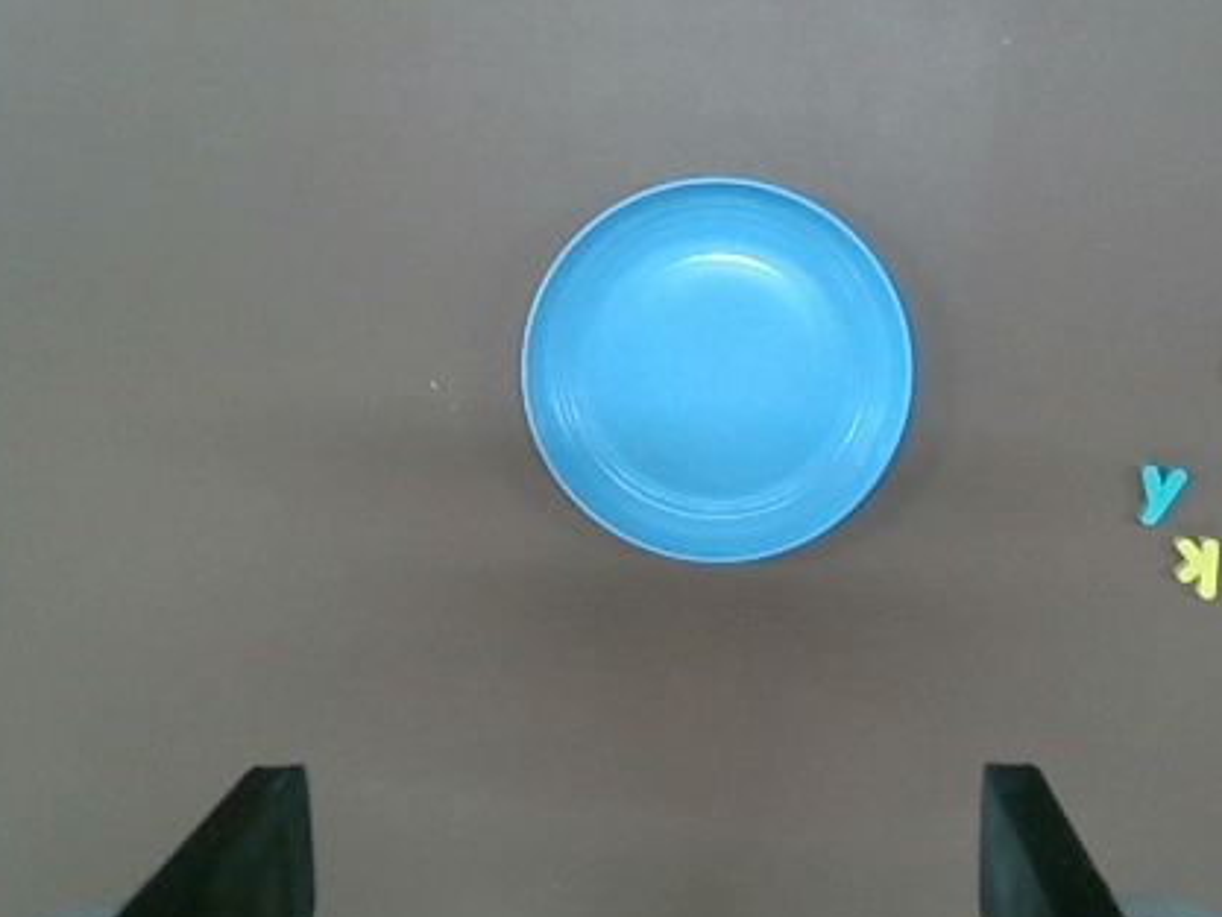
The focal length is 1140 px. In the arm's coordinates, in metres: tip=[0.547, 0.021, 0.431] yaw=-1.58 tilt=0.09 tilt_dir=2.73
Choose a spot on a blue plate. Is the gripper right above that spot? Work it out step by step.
Blue plate: pixel (716, 373)
Spot straight below the gripper: (730, 339)
Error right in the image ≈ -0.008 m
Error up in the image ≈ -0.018 m
Image right, in the arm's axes = (cos(yaw), sin(yaw)) = (cos(-1.58), sin(-1.58)) = (-0.009, -1.000)
Image up, in the arm's axes = (-sin(yaw), cos(yaw)) = (1.000, -0.009)
Move = error right × image right + error up × image up = -0.008 × (-0.009, -1.000) + (-0.018) × (1.000, -0.009) = (-0.018, 0.008) m
New position = tip + move = (0.547, 0.021) + (-0.018, 0.008) = (0.529, 0.029) m
Length of the move = √((-0.018)² + 0.008²) = 0.01970 m
Lined up (within 0.02 m)? 0.01970 < 0.02, so yes
